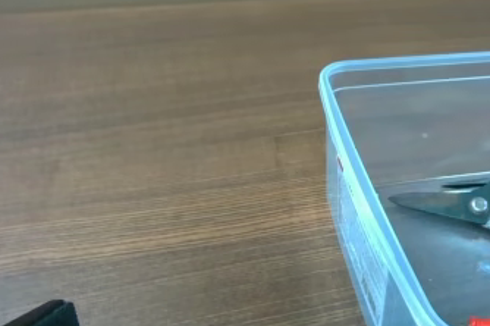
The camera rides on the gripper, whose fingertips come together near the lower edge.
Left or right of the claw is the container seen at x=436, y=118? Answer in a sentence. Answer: To bring the tool in line with the container seen at x=436, y=118, nudge it right.
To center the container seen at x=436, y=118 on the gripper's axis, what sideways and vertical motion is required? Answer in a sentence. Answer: To line the gripper up with the container seen at x=436, y=118 in its own frame, it should move 0.086m to the right and 0.048m down.
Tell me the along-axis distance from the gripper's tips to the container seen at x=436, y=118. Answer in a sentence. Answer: Projected onto the approach axis, the distance from the fingertips to the container seen at x=436, y=118 comes to 0.232m.
